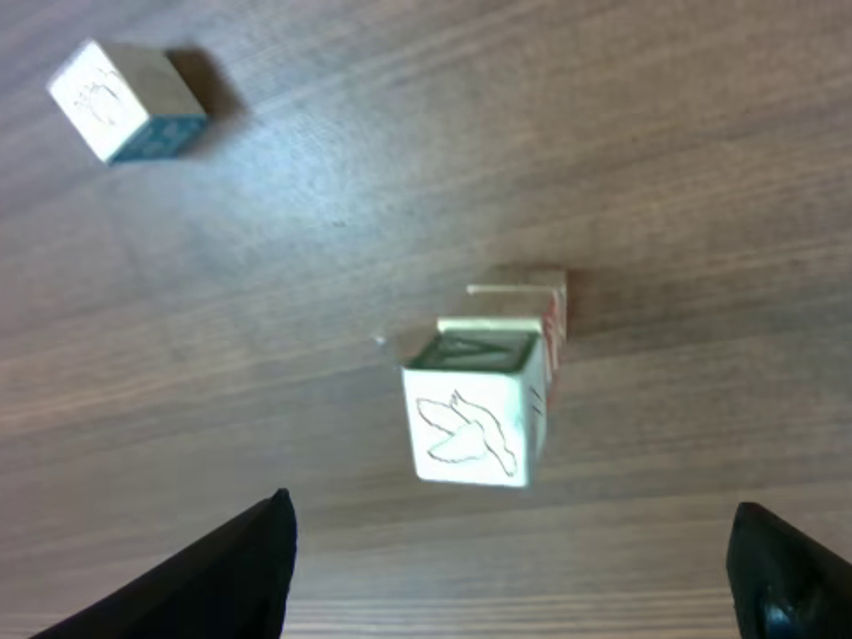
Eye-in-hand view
How far are the tips of the gripper jaws from the baseball cube at (x=118, y=87)? A rough figure will do. About 21 cm.
